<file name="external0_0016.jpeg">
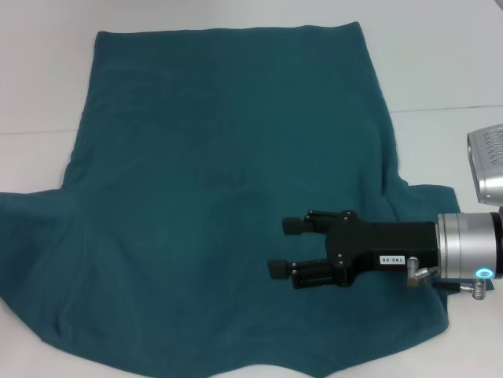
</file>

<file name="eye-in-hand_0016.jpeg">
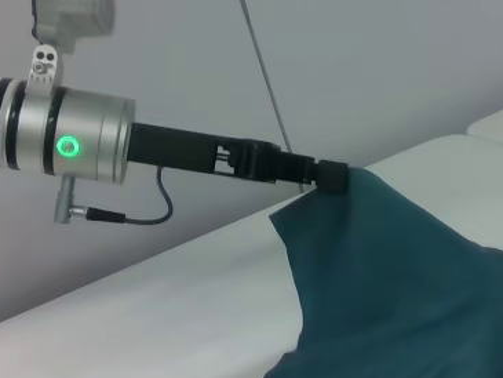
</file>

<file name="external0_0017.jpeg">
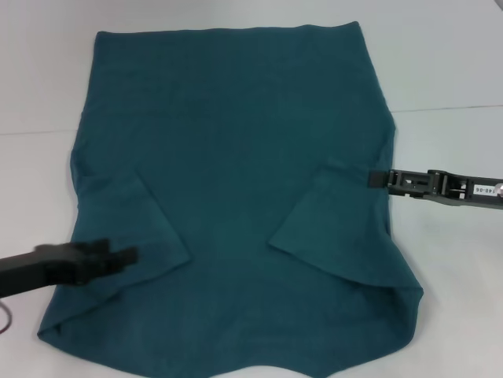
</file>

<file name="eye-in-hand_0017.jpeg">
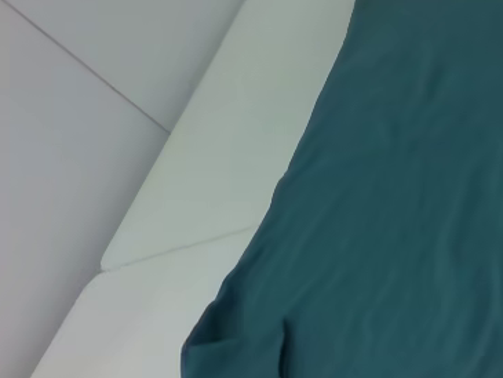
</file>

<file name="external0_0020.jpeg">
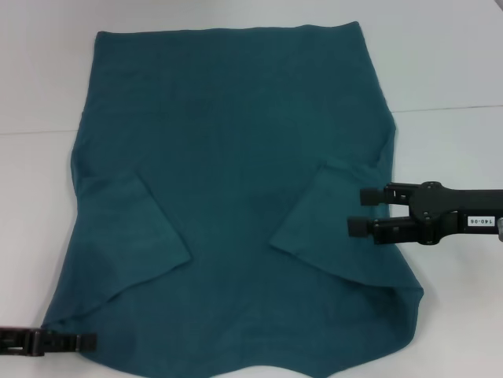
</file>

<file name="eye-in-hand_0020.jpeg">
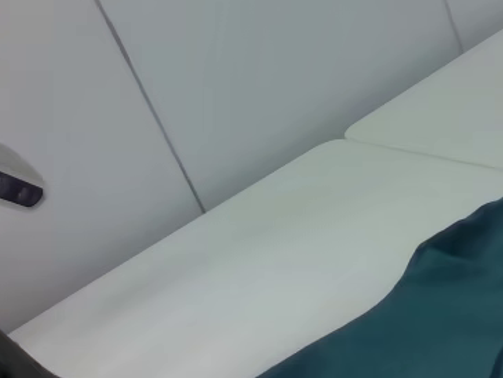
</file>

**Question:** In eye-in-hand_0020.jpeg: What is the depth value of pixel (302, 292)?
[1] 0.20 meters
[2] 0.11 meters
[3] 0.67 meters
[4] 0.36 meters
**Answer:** 3

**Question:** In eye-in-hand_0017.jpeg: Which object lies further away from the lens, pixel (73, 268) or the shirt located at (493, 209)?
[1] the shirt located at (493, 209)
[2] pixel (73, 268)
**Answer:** 2

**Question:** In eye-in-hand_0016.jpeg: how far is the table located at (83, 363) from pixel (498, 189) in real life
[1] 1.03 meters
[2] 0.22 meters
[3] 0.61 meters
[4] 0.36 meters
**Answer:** 4

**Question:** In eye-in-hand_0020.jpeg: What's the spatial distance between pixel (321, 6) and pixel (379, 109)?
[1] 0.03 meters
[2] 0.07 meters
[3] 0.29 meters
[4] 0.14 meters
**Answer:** 4

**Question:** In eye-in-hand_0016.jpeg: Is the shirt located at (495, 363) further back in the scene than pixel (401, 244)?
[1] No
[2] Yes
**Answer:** 1

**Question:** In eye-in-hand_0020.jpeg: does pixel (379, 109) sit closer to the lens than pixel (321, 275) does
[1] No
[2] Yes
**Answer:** 1

